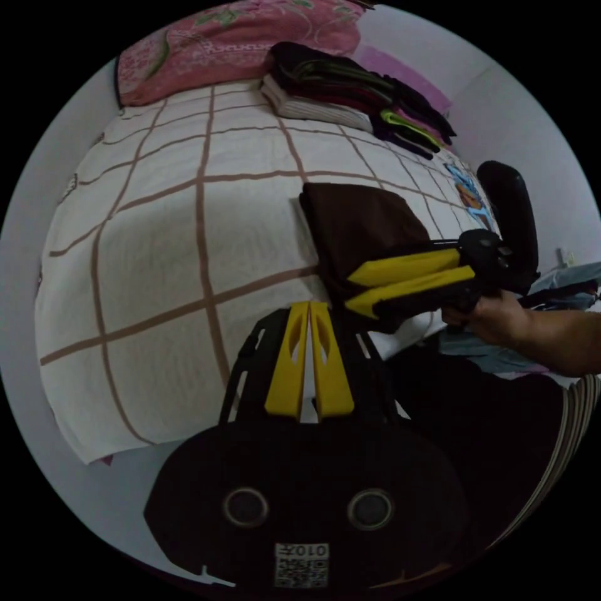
1. Camera-wise, the point at (308, 230) or the point at (352, 155), which is closer? Use a full sentence.
Checking the point at (308, 230) against the point at (352, 155), the one with less depth is the point at (308, 230).
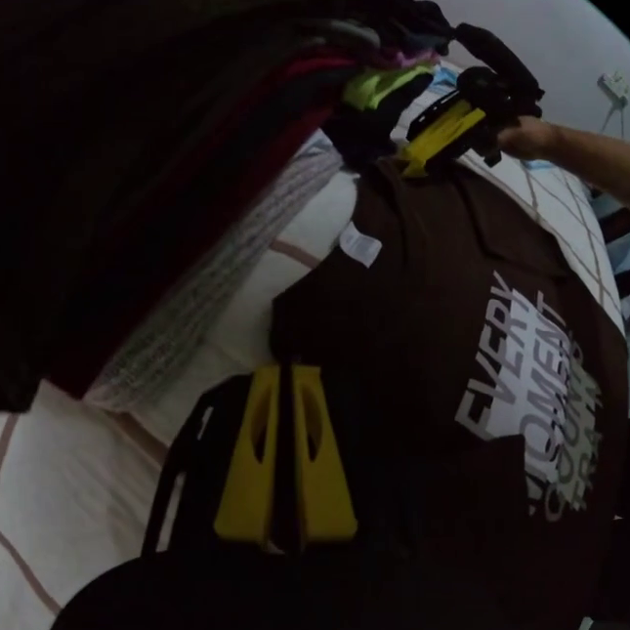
2. Camera-wise, the point at (145, 503) or the point at (340, 198), which is closer? Use a full sentence.
Checking the point at (145, 503) against the point at (340, 198), the one with less depth is the point at (145, 503).
